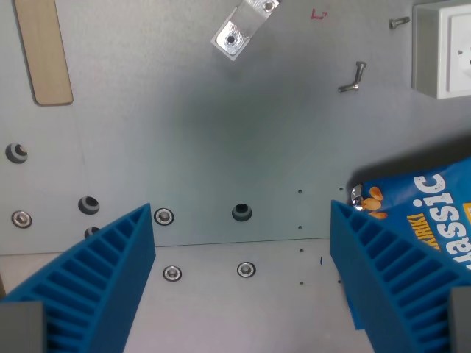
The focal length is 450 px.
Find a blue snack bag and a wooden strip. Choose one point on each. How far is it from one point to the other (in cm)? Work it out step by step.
Blue snack bag: pixel (419, 210), depth: about 31.9 cm
Wooden strip: pixel (44, 51), depth: about 30.6 cm
Gap across the image: about 28.2 cm
Depth gap = 31.9 - 30.6 = 1.3 cm
Straight-line distance = sqrt(gap across the image^2 + depth gap^2) = sqrt(28.2^2 + 1.3^2) = 28.2 cm
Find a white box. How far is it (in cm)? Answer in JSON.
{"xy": [445, 48], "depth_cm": 27.6}
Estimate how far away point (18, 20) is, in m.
0.298
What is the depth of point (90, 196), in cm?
35.1
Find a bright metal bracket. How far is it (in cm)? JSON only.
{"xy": [239, 29], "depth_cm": 29.9}
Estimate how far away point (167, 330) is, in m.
0.406
